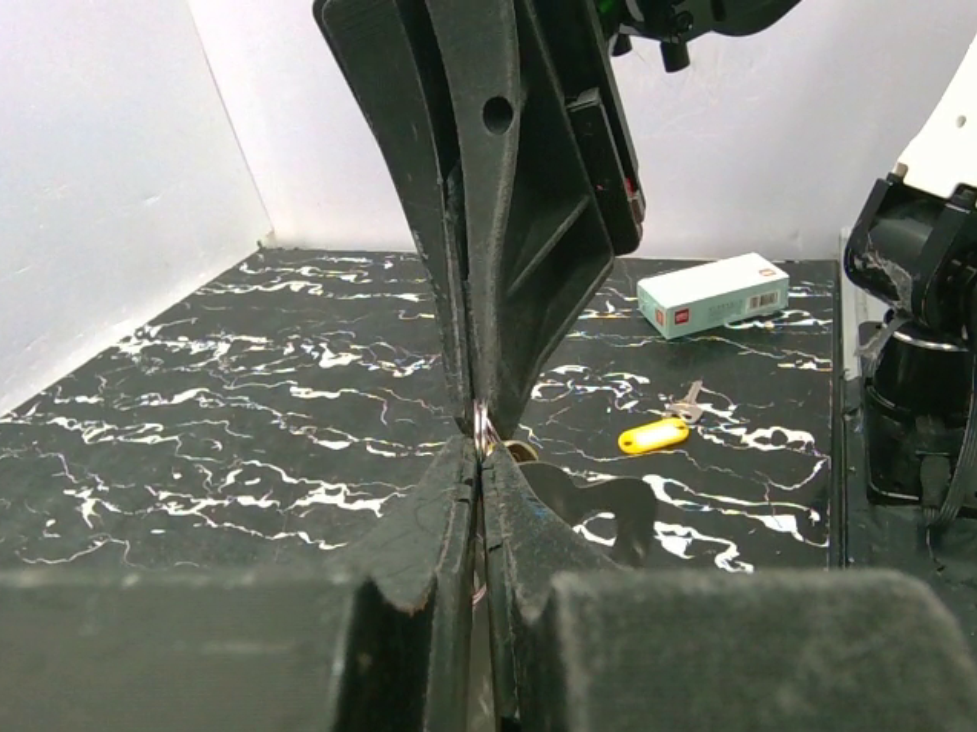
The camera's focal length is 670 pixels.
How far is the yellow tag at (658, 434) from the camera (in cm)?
46.9
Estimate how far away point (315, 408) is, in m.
0.55
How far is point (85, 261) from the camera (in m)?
0.70
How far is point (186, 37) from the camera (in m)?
0.79
